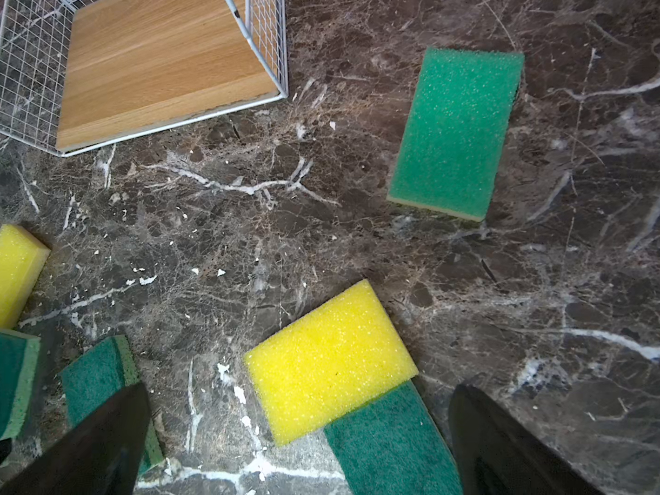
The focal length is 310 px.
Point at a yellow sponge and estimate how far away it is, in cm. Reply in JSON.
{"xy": [335, 360], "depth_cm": 22.6}
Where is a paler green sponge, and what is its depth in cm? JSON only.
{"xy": [103, 371], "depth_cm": 29.3}
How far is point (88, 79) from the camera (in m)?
0.386
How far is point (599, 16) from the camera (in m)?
0.231
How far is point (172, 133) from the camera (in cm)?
34.5
